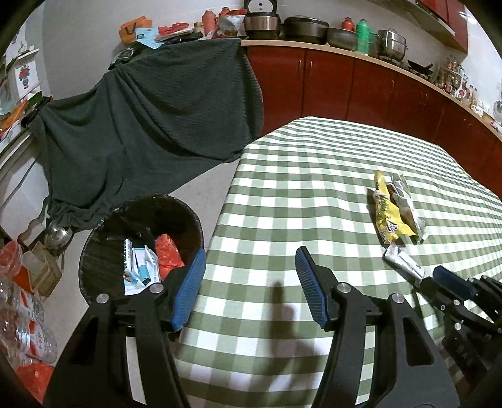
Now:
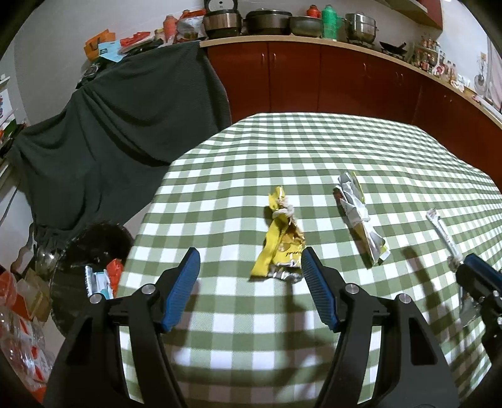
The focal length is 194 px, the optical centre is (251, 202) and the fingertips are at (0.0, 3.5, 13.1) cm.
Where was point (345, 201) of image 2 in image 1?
[397, 194]
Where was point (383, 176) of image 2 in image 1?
[418, 181]
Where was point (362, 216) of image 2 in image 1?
[410, 206]
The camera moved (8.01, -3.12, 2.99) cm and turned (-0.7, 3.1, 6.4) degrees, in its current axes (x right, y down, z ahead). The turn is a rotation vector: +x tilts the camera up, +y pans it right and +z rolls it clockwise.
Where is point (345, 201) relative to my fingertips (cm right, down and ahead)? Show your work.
Match in image 1: (397, 194)
Lens distortion: too large to triangulate
Depth by eye ≈ 17.4 cm
Right of the camera ≈ 9.2 cm
Down from the camera ≈ -0.2 cm
Offset = (right, down, depth) − fingertips = (9.2, -0.2, 17.4) − (0.0, 3.5, 13.1) = (9.2, -3.7, 4.3) cm
Would closing now pinch that exact spot? no
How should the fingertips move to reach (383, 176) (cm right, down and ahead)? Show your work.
Match in image 1: (418, 181)
Lens distortion: too large to triangulate
Depth by eye ≈ 20.8 cm
Right of the camera ≈ 17.3 cm
Down from the camera ≈ -3.5 cm
Offset = (right, down, depth) − fingertips = (17.3, -3.5, 20.8) − (0.0, 3.5, 13.1) = (17.3, -7.0, 7.7) cm
Would closing now pinch that exact spot? no
